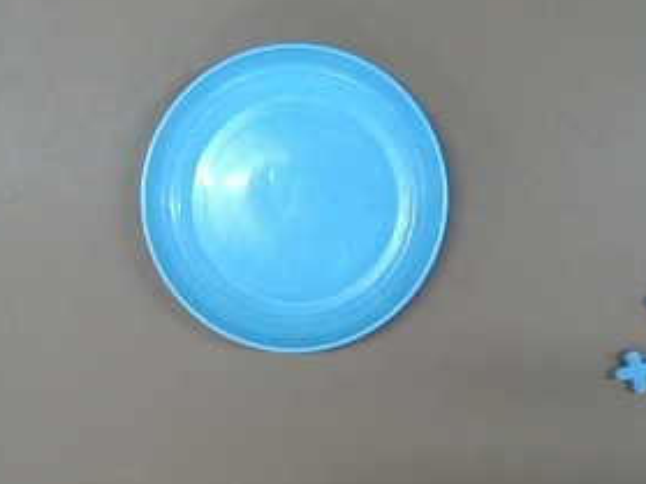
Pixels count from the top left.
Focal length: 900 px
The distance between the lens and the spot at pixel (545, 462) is 619 mm.
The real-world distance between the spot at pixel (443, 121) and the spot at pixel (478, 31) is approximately 63 mm.
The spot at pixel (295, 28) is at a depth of 612 mm.
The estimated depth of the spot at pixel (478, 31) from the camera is 615 mm.
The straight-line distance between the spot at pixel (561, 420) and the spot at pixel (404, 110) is 237 mm.
